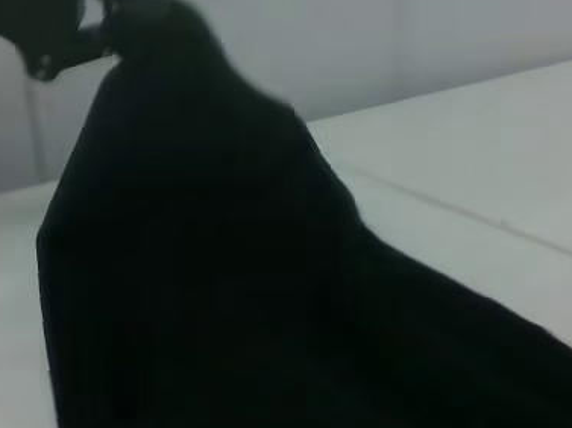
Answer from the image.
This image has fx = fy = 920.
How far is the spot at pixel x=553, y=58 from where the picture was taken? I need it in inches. It's 41.4 inches away.
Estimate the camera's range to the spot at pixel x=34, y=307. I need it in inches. 21.0 inches or so.
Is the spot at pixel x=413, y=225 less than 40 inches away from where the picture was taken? yes
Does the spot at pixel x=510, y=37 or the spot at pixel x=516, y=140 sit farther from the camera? The spot at pixel x=510, y=37 is further.
